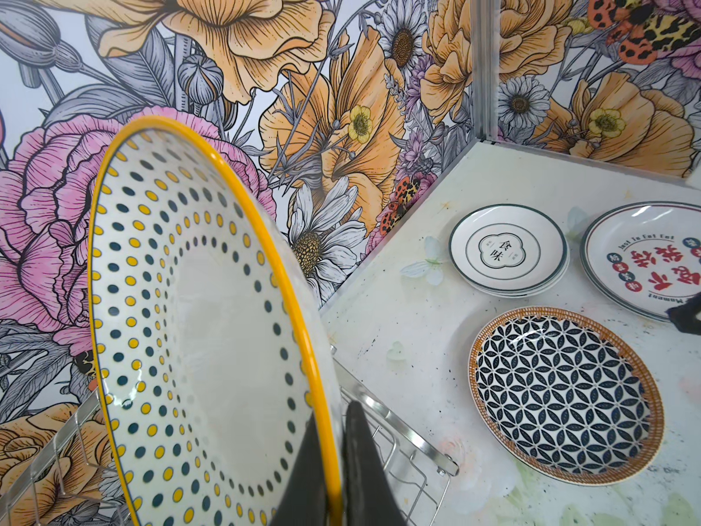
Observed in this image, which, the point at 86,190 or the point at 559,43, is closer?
the point at 86,190

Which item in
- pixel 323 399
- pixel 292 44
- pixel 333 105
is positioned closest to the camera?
pixel 323 399

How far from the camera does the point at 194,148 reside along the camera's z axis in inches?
3.80

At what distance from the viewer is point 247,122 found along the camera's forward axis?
0.402 m

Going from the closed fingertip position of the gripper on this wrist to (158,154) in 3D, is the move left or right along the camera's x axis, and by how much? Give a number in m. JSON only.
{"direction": "left", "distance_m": 0.082}

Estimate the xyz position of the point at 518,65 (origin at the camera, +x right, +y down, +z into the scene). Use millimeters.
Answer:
(355, -393, 634)

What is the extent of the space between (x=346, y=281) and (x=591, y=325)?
1.415 feet

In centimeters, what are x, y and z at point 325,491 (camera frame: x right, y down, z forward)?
(-0.5, 4.5, 6.4)

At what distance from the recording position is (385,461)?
0.460m

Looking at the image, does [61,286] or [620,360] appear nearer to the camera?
[61,286]

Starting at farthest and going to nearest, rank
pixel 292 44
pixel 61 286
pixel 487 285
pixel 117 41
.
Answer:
pixel 487 285 → pixel 292 44 → pixel 61 286 → pixel 117 41

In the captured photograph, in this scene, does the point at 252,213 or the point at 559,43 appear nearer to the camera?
the point at 252,213

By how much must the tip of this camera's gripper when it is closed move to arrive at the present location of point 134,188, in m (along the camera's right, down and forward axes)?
(-0.107, -0.084, 0.052)

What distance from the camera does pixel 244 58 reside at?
0.367 metres

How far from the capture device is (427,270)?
0.606 m

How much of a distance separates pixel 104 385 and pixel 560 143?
0.878 m

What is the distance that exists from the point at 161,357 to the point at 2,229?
0.904ft

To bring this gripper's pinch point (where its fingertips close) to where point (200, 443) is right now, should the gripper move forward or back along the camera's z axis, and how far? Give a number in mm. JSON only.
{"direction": "forward", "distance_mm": 75}

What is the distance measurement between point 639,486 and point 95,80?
72.8 centimetres

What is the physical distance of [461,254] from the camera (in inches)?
22.23

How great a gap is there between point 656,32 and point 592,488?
24.31 inches

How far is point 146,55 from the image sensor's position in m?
0.305

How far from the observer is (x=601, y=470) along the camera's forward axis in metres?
0.352

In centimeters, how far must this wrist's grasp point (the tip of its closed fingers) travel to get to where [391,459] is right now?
43.0

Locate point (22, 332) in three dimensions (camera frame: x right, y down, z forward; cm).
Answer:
(-38.7, 7.6, 33.4)

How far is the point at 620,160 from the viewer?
2.070 feet

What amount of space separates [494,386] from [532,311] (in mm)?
119
